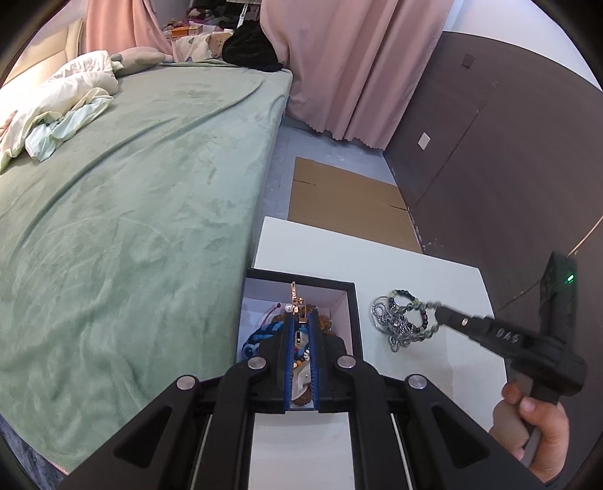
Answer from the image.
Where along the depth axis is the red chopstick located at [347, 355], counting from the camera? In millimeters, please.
red chopstick not visible
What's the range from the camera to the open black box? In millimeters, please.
226 mm
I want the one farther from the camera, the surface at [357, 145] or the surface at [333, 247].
the surface at [357, 145]
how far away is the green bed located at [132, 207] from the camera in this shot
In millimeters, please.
271 mm
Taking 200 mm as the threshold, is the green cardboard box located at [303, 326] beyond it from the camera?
no green cardboard box in view
